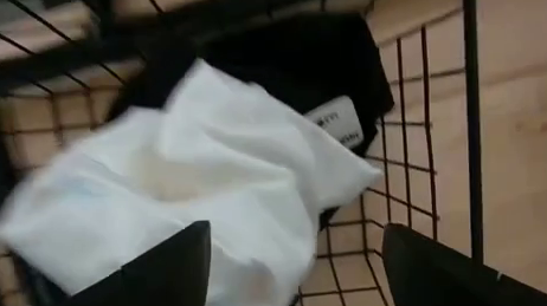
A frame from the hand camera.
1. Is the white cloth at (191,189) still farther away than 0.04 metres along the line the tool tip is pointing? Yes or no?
yes
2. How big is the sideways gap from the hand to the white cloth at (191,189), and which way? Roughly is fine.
left by 0.04 metres
